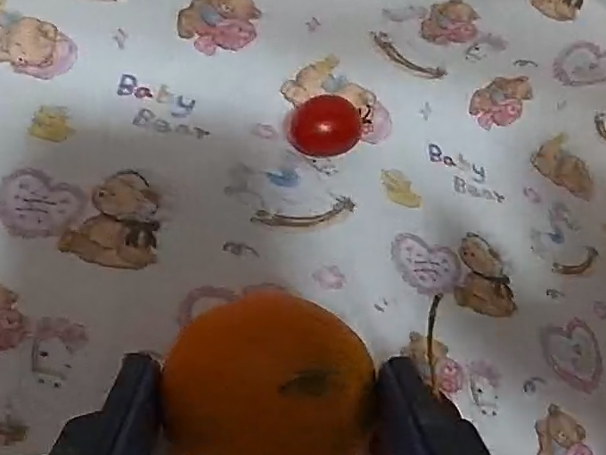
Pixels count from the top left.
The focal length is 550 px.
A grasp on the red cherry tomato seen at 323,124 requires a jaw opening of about 1.1 inches.
